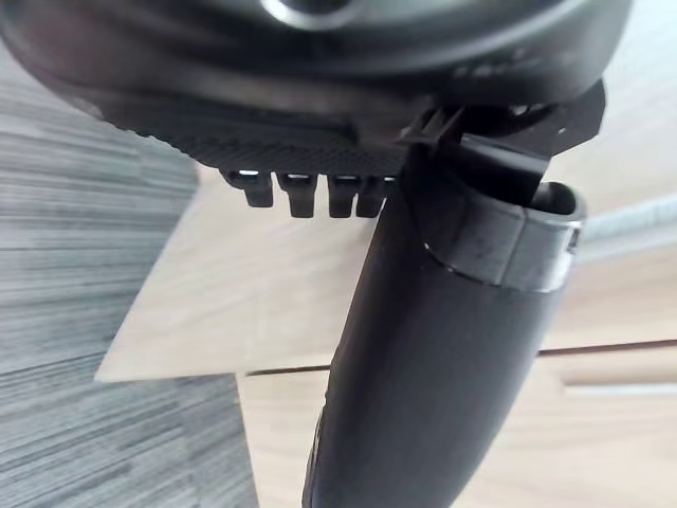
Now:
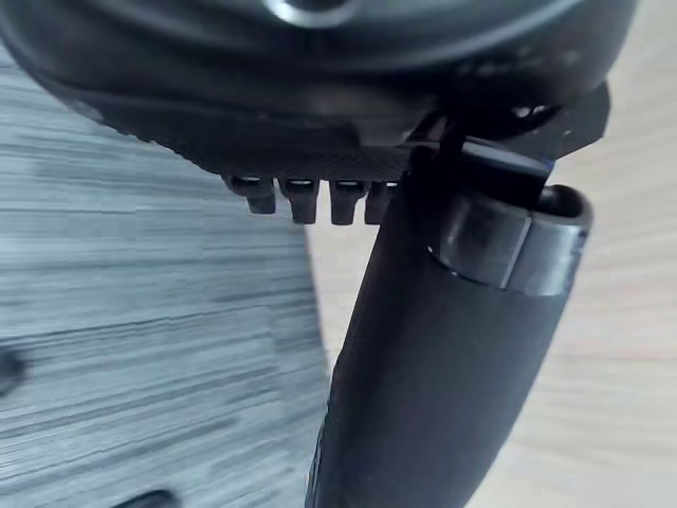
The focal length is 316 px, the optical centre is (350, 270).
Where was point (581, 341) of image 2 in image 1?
hidden
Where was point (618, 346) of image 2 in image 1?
hidden
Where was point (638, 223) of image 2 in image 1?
hidden
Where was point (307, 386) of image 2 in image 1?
[214, 417]
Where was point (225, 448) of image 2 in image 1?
[121, 497]
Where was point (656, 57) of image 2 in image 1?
hidden
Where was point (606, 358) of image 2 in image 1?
hidden
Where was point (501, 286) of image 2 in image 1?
on the gripper
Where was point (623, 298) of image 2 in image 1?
hidden
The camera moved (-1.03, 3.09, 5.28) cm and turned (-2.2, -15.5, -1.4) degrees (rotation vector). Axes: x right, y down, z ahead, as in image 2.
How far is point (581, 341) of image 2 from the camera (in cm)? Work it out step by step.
Match in image 1: hidden, so can't triangulate
Depth by eye: about 27.9 cm
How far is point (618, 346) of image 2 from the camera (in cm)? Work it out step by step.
Match in image 1: hidden, so can't triangulate
Depth by eye: about 25.7 cm
